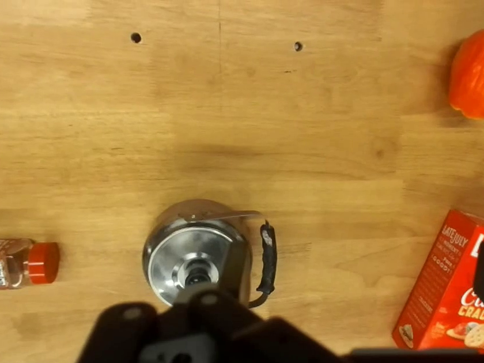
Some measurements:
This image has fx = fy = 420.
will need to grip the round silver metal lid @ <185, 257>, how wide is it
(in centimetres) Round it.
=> 6 cm
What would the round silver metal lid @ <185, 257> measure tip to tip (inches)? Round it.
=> 4 in
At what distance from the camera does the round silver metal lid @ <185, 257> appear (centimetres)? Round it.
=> 40 cm
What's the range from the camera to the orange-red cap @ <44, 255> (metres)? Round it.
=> 0.43 m
